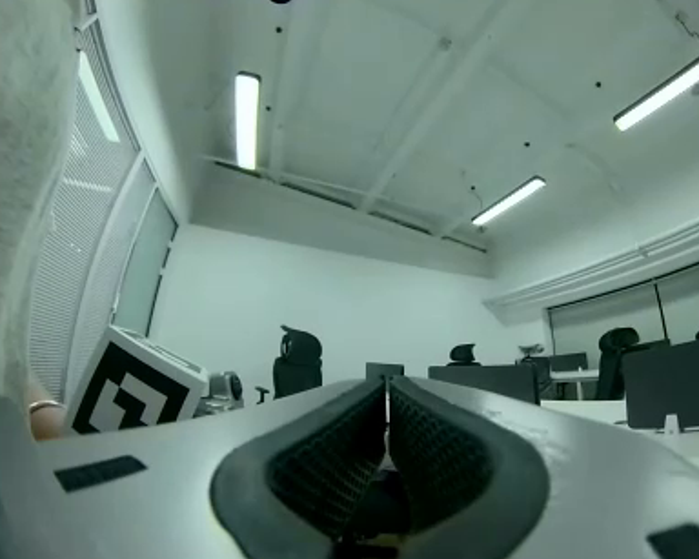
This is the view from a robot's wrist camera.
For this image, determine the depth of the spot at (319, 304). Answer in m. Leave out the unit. 3.48
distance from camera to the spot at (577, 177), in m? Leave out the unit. 2.74
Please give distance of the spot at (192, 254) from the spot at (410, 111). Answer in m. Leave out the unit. 2.99
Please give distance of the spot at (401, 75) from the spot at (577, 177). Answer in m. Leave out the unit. 2.72
